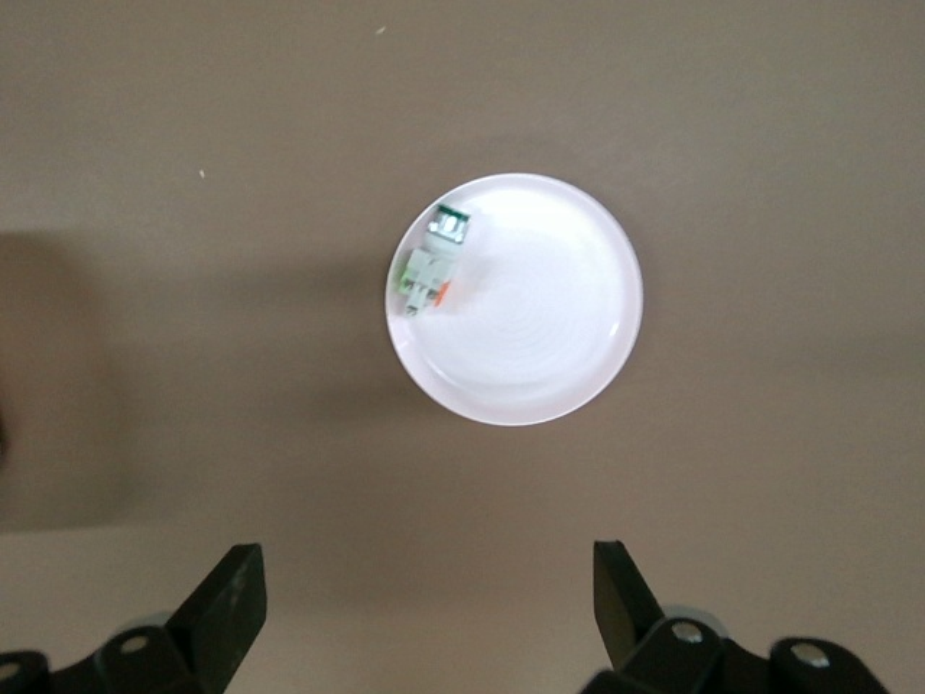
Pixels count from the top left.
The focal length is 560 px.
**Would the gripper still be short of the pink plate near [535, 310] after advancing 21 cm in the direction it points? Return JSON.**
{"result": true}

